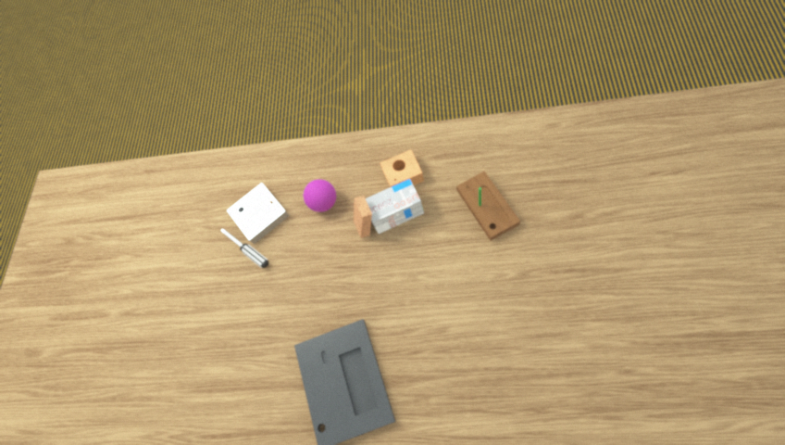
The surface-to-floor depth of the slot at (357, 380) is 1.0 cm.
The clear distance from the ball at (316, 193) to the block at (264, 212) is 4.7 cm.
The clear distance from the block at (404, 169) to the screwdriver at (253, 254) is 28.6 cm.
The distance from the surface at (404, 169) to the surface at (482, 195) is 16.5 cm.
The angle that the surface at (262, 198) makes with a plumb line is 90 degrees.
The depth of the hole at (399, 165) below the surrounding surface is 3.1 cm.
